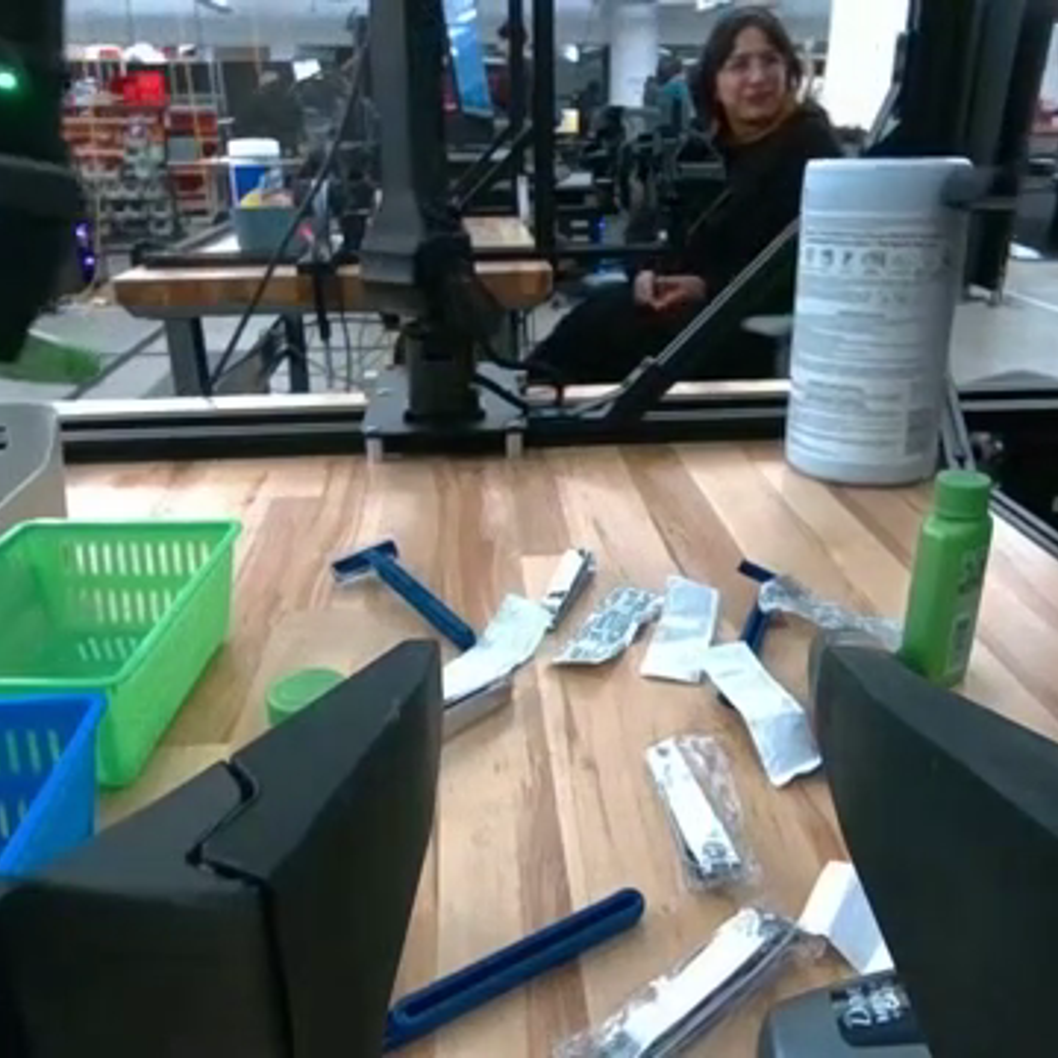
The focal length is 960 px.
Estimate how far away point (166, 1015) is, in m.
0.045
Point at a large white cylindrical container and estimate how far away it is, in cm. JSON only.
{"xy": [883, 230], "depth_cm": 61.3}
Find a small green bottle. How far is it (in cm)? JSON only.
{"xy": [953, 533], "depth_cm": 40.0}
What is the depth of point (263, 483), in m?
0.693
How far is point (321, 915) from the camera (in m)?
0.066
